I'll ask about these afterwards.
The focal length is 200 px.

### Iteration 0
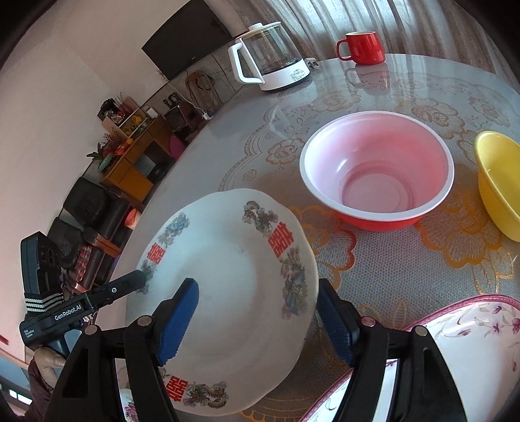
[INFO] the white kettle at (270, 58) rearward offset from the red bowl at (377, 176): 0.182 meters.
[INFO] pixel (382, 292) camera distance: 0.117 meters.
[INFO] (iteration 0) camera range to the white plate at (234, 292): 0.162 meters.

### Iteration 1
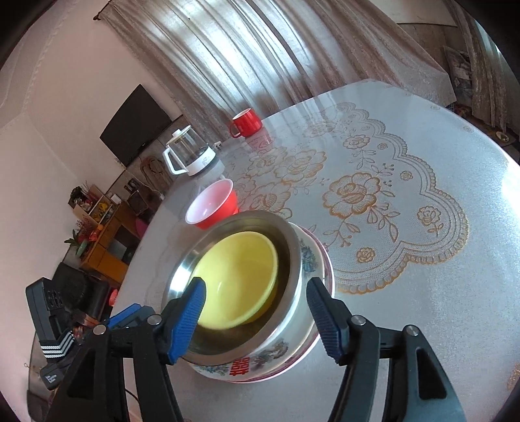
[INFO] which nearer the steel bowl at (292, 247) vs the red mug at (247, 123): The steel bowl.
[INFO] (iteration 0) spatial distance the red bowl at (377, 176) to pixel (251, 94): 0.471 meters.
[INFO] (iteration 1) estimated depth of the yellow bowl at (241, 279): 0.236 meters.
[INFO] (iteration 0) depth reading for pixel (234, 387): 0.095 meters.
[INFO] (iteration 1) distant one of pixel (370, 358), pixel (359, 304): Pixel (359, 304).
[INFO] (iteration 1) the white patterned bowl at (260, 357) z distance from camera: 0.147 meters.
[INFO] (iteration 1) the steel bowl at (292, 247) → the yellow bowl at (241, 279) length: 0.096 meters.
